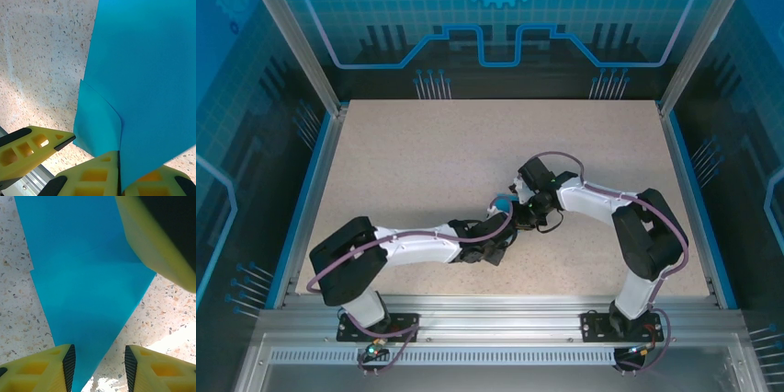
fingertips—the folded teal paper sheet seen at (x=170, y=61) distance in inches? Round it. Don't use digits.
Three inches.

